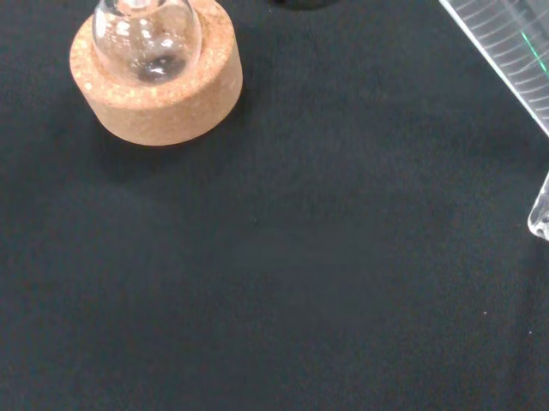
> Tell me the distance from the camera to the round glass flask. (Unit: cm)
approximately 23.0 cm
